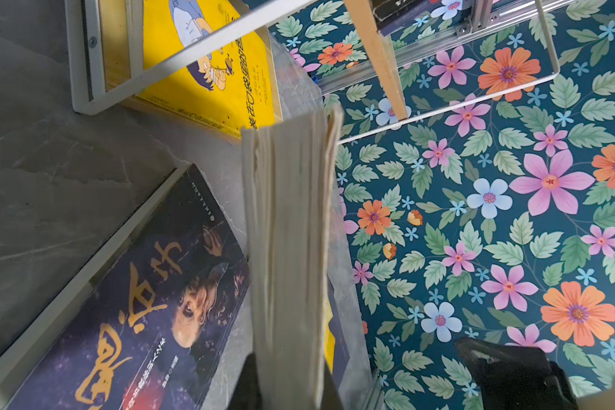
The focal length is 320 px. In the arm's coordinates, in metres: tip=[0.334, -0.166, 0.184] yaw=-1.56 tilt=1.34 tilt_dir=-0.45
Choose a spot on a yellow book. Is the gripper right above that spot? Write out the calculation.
Yellow book: pixel (179, 7)
Where the gripper would land: (29, 393)
Offset right in the image ≈ -0.008 m (measured parallel to the ground, though from here the point appears right of the landing spot)
Offset up in the image ≈ 0.266 m
Image right, in the arm's axes = (cos(yaw), sin(yaw)) = (cos(-1.56), sin(-1.56)) = (0.011, -1.000)
Image up, in the arm's axes = (-sin(yaw), cos(yaw)) = (1.000, 0.011)
Move = offset right × image right + offset up × image up = -0.008 × (0.011, -1.000) + 0.266 × (1.000, 0.011) = (0.266, 0.011) m
New position = tip + move = (0.334, -0.166) + (0.266, 0.011) = (0.600, -0.155) m
Length of the move = √(0.266² + 0.011²) = 0.266 m
Lined up (within 0.02 m)? 0.266 ≥ 0.02, so no
